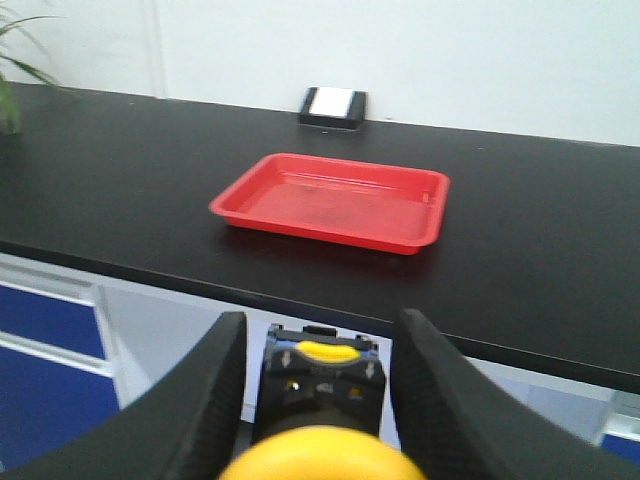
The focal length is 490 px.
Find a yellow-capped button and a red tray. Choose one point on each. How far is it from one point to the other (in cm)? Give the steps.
Yellow-capped button: at (332, 354), depth ≈ 12.9 cm
Red tray: at (370, 205), depth ≈ 81.8 cm
Gap across the image ≈ 10.4 cm
Depth gap = 81.8 - 12.9 = 68.9 cm
Distance = sqrt(gap across the image^2 + depth gap^2) = sqrt(10.4^2 + 68.9^2) = 69.7 cm
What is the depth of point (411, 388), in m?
0.10
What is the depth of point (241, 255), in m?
0.68
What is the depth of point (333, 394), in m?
0.12
